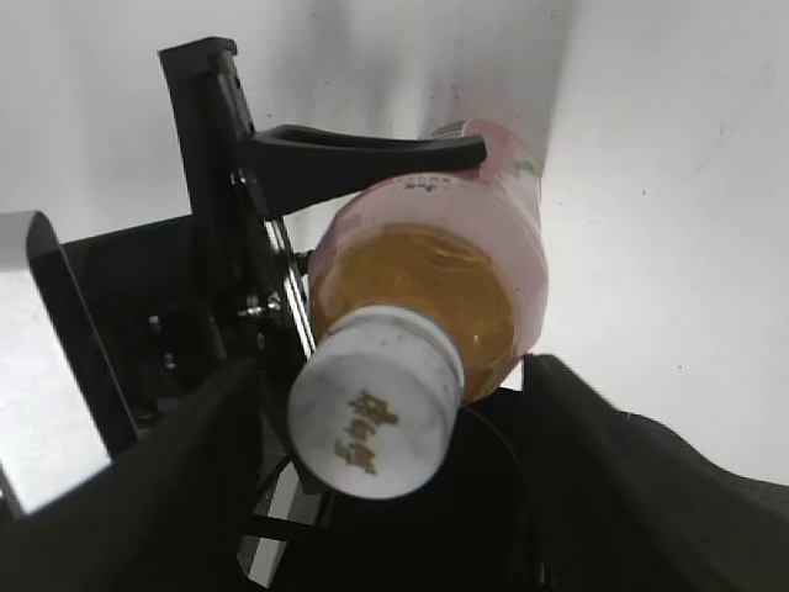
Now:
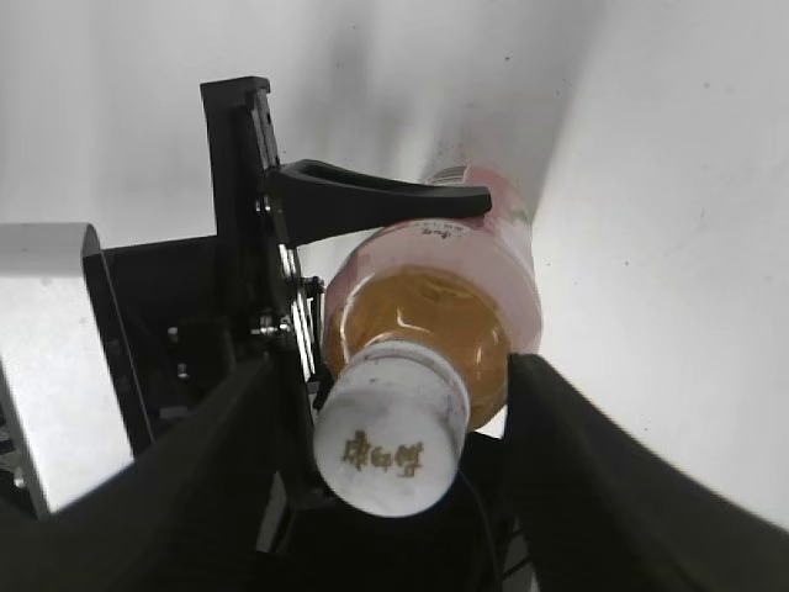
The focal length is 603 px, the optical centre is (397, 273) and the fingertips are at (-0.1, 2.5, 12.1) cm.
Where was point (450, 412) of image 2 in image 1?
[439, 382]
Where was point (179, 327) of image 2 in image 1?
[160, 315]
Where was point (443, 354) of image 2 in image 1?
[432, 319]
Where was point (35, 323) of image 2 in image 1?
out of view
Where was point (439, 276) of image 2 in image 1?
[424, 234]
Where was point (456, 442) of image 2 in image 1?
[446, 415]
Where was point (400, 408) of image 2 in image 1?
[376, 380]
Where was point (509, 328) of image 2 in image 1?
[507, 284]
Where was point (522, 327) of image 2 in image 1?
[522, 282]
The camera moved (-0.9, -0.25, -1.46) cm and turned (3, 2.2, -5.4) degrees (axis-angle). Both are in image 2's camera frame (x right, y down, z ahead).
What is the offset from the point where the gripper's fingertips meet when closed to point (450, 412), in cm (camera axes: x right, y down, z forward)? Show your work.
Same point in image 1: (439, 382)
Lens distortion: small
Corrected for the turn = (439, 382) rotated by (-3, -2.2, 5.4) degrees = (404, 417)
Shift in x = 404 - 450 = -46 px
Pixels from centre = 404 - 397 = 7 px
Depth = (focal length * move right - pixels from centre * move ahead) / shift = (603 * (-0.9) - 7 * (-1.46)) / (-46) = (-542.7 - (-10.22)) / (-46) = -532.48 / (-46) = 11.6 cm
Right of the camera = (x - centre x) * depth / focal length = (450 - 397) * 11.6 / 603 = 1.0 cm
Down from the camera = (y - centre y) * depth / focal length = (412 - 273) * 11.6 / 603 = 2.7 cm
Offset = (right, down, depth) - fingertips = (1.0, 2.7, 11.6) - (-0.1, 2.5, 12.1) = (1.1, 0.2, -0.5) cm
Between the fingers? yes
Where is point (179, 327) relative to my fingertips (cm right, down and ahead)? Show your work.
Same point in image 1: (160, 315)
Lens distortion: small
Corrected for the turn = (160, 315) rotated by (-3, -2.2, 5.4) degrees = (127, 324)
Shift in x = 127 - 179 = -52 px
Pixels from centre = 127 - 397 = -270 px
Depth = (focal length * move right - pixels from centre * move ahead) / shift = (603 * (-0.9) - (-270) * (-1.46)) / (-52) = (-542.7 - 394.2) / (-52) = -936.9 / (-52) = 18.0 cm
Right of the camera = (x - centre x) * depth / focal length = (179 - 397) * 18.0 / 603 = -6.5 cm
Down from the camera = (y - centre y) * depth / focal length = (327 - 273) * 18.0 / 603 = 1.6 cm
Offset = (right, down, depth) - fingertips = (-6.5, 1.6, 18.0) - (-0.1, 2.5, 12.1) = (-6.4, -0.9, 5.9) cm
Between the fingers? no
